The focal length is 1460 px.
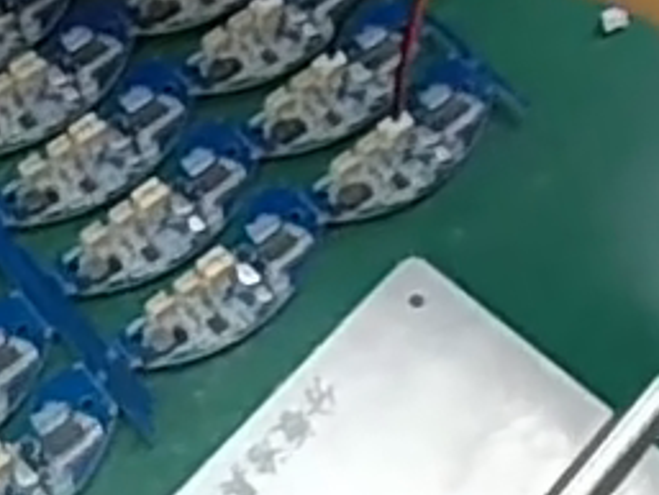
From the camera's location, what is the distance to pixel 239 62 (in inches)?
16.10

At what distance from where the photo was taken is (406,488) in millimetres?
353

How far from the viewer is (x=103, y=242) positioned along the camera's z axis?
0.379 m

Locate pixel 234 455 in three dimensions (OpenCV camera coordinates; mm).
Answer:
(-23, 50, 354)

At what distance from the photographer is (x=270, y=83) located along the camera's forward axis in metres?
0.406

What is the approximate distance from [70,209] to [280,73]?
2.80 inches

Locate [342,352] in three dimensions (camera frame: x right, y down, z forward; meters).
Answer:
(0.003, 0.026, 0.370)

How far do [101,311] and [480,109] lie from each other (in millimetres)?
120

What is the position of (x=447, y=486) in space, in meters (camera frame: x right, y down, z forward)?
(0.028, 0.057, 0.355)

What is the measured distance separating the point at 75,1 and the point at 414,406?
0.152m

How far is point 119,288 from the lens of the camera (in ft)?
1.237

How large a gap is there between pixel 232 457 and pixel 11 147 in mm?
106

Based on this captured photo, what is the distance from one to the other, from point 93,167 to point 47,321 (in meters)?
0.046

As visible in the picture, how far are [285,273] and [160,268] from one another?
33mm

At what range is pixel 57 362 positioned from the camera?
1.198ft

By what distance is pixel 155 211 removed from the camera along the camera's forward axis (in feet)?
1.260

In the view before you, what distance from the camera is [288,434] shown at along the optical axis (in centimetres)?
35.8

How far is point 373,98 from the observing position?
406mm
